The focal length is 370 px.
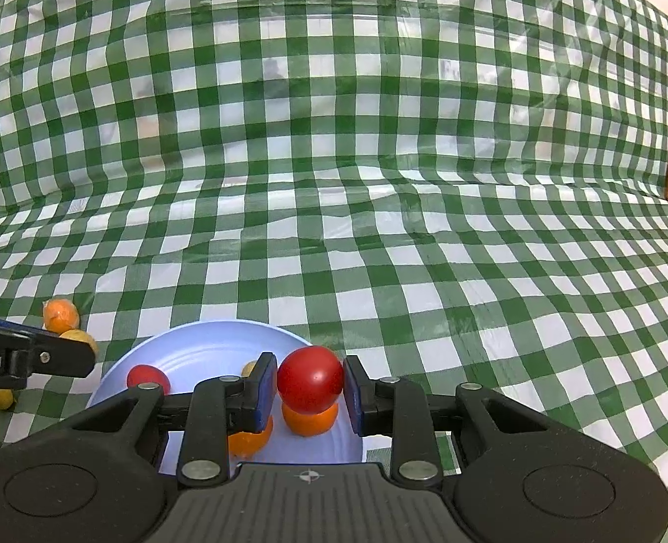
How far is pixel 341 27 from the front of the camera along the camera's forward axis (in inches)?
16.23

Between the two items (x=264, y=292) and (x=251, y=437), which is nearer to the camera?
(x=251, y=437)

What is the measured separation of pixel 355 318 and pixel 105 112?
438 mm

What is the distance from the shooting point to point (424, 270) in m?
0.359

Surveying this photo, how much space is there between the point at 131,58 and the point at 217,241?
289mm

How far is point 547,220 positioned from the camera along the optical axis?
1.478 feet

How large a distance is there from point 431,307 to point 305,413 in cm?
21.7

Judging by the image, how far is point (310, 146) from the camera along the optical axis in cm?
49.5

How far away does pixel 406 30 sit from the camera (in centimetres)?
41.7

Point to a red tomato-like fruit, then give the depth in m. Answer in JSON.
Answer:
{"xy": [310, 379], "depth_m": 0.131}

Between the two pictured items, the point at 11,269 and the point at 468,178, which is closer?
the point at 11,269

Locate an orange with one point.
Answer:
(311,422)

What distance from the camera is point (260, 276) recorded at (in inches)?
13.74

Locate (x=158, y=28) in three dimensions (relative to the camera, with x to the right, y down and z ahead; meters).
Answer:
(-0.222, -0.317, 0.359)

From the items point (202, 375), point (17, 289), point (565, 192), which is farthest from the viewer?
point (565, 192)

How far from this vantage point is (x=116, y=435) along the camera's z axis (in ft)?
0.198

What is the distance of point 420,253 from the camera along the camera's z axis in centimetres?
37.9

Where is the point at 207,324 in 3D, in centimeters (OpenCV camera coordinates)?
(-10.0, 4.2, 27.6)

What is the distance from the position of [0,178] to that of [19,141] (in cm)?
7.7
